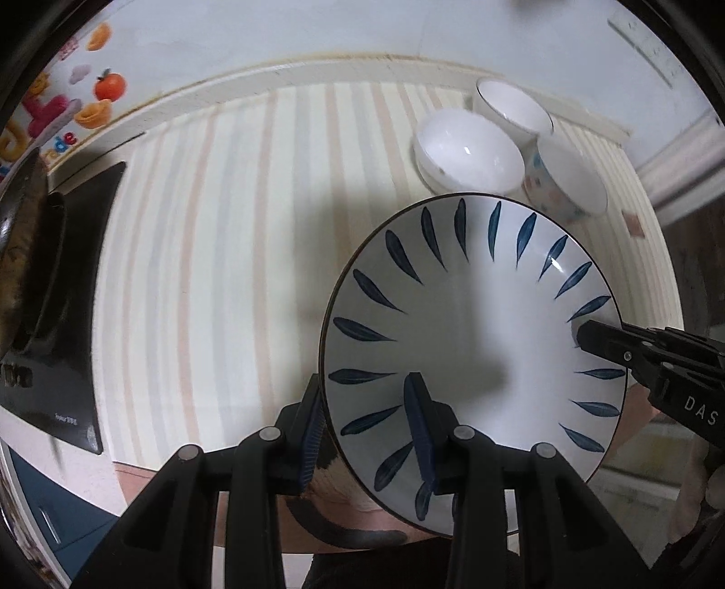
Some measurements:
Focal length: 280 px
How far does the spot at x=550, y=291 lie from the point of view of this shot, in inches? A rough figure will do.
6 inches
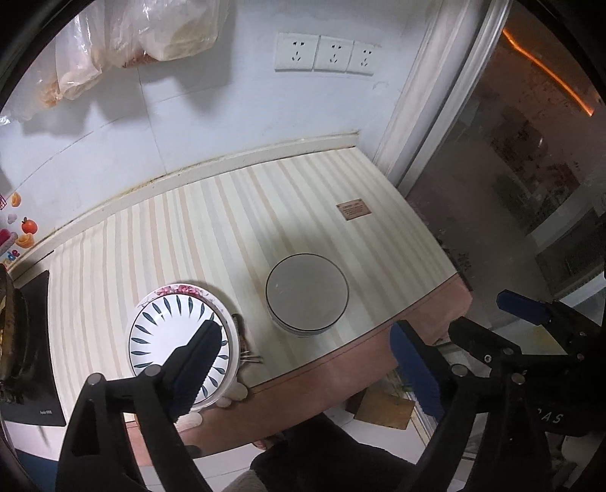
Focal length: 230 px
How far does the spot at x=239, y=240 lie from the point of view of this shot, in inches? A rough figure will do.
18 inches
